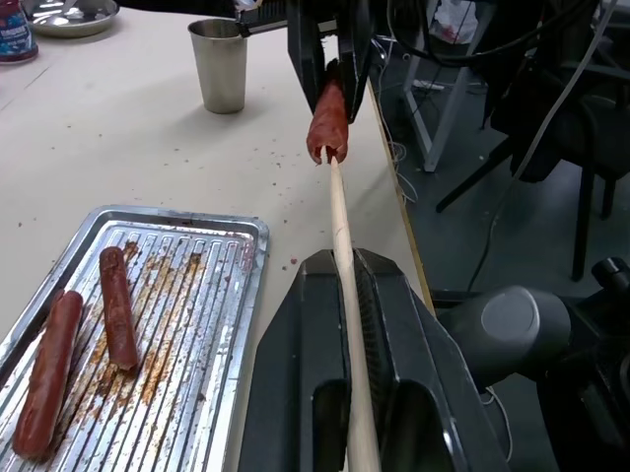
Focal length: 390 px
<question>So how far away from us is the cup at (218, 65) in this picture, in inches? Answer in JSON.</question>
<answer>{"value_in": 16.0}</answer>
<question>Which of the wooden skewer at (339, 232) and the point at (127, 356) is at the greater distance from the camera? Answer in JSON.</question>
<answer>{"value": "point at (127, 356)"}</answer>
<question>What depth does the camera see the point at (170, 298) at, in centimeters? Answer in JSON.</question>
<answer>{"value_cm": 25.1}</answer>
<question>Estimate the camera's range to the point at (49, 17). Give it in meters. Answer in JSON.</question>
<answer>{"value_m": 0.576}</answer>
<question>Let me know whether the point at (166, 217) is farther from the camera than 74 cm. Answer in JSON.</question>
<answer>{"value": false}</answer>
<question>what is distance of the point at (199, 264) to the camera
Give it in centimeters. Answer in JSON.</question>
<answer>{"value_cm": 27.2}</answer>
